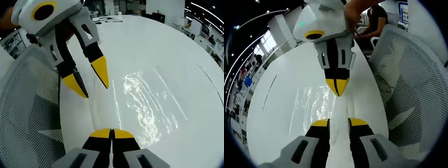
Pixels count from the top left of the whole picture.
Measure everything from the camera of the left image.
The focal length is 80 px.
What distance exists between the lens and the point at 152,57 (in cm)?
26.1

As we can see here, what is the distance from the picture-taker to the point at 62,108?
0.169 m

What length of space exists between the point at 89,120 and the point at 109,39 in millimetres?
369

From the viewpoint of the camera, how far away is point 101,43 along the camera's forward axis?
1.144 ft

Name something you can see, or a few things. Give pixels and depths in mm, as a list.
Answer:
- bag (148,109): 155 mm

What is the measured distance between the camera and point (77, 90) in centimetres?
12.1

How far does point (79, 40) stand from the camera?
0.329ft

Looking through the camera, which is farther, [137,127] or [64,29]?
[137,127]

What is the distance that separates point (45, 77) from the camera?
0.689ft

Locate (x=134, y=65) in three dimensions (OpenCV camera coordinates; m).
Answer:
(0.065, -0.056, 0.239)

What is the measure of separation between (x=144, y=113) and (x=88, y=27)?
17.5 centimetres

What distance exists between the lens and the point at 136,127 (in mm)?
135

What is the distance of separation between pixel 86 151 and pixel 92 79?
18.0 centimetres

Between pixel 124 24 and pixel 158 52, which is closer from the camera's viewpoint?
pixel 158 52

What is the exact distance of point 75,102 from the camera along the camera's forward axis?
0.580 ft

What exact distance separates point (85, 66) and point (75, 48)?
0.577 feet

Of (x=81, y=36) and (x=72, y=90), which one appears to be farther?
(x=72, y=90)

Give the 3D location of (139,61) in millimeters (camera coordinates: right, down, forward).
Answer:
(83, -69, 247)
